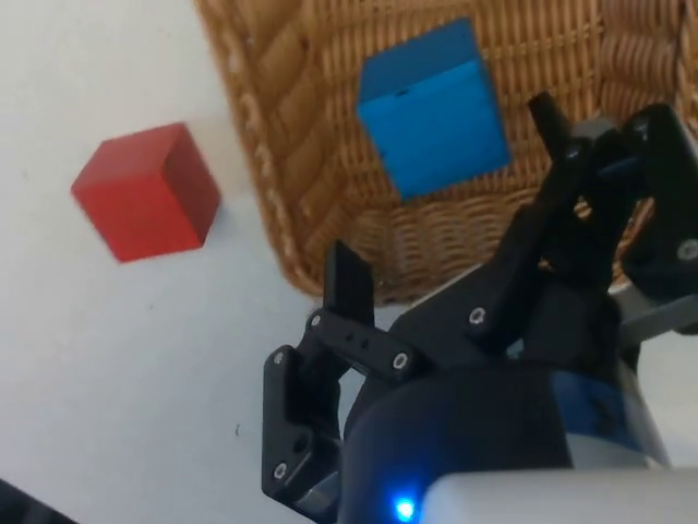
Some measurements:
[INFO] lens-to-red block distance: 32 cm.
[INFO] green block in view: False.
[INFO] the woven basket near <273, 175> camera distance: 30 cm.
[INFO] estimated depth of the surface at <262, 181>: 30 cm.
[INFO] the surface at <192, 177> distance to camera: 34 cm.
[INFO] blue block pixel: <435, 108>
